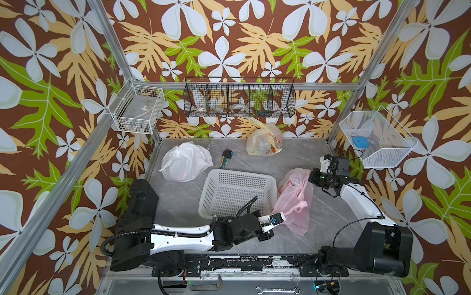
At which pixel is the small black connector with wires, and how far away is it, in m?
(227, 154), 1.124 m
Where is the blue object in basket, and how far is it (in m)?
(361, 141), 0.847 m
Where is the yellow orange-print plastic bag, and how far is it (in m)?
(266, 141), 1.068 m
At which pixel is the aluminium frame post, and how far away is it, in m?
(349, 108), 1.048 m
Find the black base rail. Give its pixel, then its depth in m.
(305, 265), 0.741 m
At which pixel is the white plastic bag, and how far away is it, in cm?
(194, 160), 96.6 cm
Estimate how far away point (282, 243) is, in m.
0.823
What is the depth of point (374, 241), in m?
0.422
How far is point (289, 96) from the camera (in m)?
0.974
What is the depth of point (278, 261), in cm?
77.6
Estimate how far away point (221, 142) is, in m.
1.244
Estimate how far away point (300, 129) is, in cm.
121.4
